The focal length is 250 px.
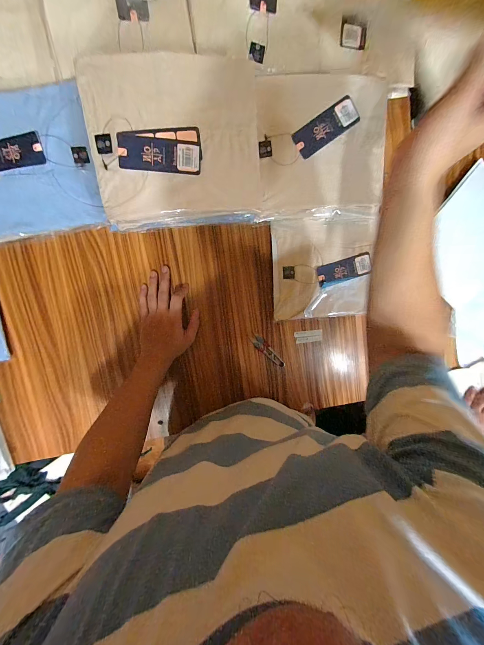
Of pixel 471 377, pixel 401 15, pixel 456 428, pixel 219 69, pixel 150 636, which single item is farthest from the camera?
pixel 471 377

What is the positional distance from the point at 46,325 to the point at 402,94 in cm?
83.7

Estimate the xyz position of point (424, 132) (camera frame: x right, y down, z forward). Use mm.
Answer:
(204, -212, 285)

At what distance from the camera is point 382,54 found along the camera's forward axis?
0.465m

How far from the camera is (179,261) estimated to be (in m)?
0.521

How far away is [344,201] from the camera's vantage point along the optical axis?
1.515 ft

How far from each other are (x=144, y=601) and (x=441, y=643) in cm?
17.8

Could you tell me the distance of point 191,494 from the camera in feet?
0.872

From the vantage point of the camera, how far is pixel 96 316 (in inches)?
20.47

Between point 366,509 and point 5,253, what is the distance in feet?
2.182

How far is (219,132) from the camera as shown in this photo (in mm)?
381

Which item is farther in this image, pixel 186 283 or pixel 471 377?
pixel 471 377

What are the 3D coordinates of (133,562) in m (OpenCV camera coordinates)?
(-0.083, 0.183, 0.194)

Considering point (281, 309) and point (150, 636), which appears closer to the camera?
point (150, 636)

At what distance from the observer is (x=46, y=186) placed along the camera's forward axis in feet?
1.338

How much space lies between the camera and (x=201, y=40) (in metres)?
0.406

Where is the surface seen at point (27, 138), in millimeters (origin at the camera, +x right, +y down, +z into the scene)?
(-336, -288, 399)

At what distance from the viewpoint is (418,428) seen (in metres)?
0.252

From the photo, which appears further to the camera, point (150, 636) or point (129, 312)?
point (129, 312)

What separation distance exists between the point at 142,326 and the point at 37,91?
40.0 centimetres

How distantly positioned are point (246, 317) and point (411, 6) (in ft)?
2.079

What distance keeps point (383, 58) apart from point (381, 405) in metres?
0.611

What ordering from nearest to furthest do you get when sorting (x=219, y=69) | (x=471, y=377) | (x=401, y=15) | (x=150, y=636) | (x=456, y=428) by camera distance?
1. (x=150, y=636)
2. (x=456, y=428)
3. (x=219, y=69)
4. (x=401, y=15)
5. (x=471, y=377)
